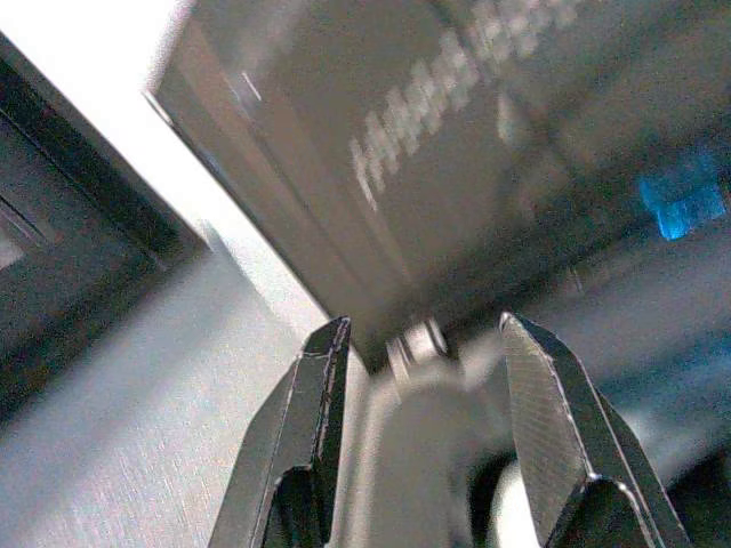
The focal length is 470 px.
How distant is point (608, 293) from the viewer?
11.07 inches

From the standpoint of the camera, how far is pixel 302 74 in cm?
28.1

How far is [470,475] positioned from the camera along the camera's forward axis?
321mm

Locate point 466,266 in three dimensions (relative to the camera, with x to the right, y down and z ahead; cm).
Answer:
(6.8, -0.4, 31.7)

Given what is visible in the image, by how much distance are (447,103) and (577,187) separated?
0.094 meters

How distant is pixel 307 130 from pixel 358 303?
12.6 cm

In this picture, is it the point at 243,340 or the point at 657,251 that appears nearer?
the point at 657,251

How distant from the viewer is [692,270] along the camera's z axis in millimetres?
265

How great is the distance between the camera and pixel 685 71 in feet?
0.781

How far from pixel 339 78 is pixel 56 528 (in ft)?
1.121

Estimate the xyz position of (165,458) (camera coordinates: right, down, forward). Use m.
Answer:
(-0.165, 0.153, 0.376)

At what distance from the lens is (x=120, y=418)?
371mm

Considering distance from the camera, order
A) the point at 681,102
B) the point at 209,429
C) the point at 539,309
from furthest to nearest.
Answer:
1. the point at 209,429
2. the point at 539,309
3. the point at 681,102

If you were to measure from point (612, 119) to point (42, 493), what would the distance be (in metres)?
0.427

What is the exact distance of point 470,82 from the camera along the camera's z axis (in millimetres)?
261

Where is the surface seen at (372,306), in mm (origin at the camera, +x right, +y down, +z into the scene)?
(4, 25, 341)

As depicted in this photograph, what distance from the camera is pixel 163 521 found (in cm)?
34.8

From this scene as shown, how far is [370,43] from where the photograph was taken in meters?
0.264

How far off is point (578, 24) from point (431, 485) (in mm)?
279

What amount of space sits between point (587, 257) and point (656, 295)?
4.7cm

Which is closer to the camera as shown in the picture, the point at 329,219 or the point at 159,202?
the point at 329,219

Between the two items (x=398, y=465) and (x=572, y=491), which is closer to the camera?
(x=572, y=491)

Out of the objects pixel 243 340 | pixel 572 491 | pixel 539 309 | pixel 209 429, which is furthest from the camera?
pixel 243 340
